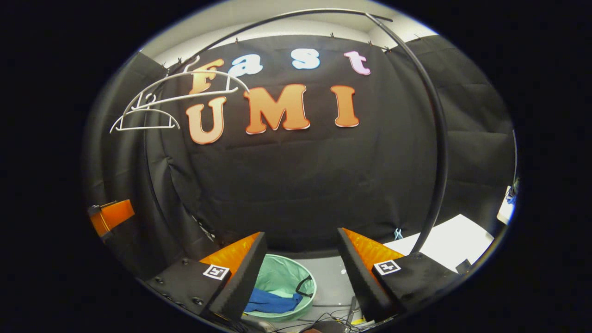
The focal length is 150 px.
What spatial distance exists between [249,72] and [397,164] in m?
1.25

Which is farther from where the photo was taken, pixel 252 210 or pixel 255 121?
pixel 252 210

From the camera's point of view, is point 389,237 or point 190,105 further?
point 389,237

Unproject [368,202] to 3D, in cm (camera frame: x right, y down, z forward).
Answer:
(52.3, 26.6, 96.5)

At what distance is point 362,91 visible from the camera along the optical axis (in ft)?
2.62

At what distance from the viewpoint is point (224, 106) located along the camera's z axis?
758 millimetres

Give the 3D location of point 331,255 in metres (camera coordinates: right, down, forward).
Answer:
(0.303, 0.840, 1.063)

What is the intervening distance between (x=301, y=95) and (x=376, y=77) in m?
0.62

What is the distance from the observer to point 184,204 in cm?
82.6

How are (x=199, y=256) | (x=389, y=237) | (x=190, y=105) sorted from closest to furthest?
(x=190, y=105) < (x=199, y=256) < (x=389, y=237)

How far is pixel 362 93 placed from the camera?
0.80m

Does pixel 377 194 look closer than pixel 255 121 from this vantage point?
No

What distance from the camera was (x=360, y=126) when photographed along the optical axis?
2.776ft

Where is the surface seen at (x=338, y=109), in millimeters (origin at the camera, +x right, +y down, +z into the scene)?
(259, -421, 821)

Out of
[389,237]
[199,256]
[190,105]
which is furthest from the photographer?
[389,237]

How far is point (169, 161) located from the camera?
2.425 feet

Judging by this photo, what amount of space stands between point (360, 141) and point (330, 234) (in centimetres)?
79.8

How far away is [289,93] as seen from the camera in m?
0.78

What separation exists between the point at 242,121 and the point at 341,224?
1044mm

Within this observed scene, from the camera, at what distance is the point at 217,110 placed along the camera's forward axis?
2.437ft

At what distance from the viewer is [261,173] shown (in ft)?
2.90

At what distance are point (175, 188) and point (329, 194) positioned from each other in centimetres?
108.2

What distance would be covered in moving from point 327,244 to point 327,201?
0.47m
